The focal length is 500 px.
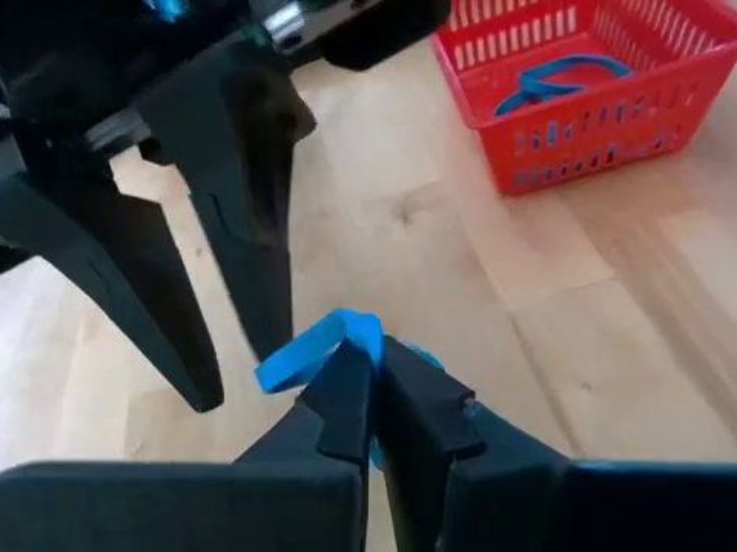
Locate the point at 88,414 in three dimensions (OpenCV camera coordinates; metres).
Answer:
(-0.146, 0.072, 0.245)

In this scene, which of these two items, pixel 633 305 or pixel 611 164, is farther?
pixel 611 164

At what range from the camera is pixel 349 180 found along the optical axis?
1.004 ft

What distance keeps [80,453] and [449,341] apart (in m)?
0.186

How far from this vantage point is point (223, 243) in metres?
0.118

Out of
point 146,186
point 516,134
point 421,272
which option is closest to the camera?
point 516,134

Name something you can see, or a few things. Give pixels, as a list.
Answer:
- blue band (326,344)

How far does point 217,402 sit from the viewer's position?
13.0cm

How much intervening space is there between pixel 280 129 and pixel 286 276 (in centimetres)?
4.3

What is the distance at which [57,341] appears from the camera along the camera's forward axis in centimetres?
28.8

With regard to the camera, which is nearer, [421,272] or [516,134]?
[516,134]

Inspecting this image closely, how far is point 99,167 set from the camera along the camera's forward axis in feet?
0.460

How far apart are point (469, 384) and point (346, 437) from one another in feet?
0.478

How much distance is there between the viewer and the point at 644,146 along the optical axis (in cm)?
23.9

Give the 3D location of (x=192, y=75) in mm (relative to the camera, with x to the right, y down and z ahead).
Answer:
(-38, -44, 105)

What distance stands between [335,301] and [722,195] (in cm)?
17.6

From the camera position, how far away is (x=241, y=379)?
0.764 ft

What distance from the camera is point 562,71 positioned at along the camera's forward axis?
1.007ft
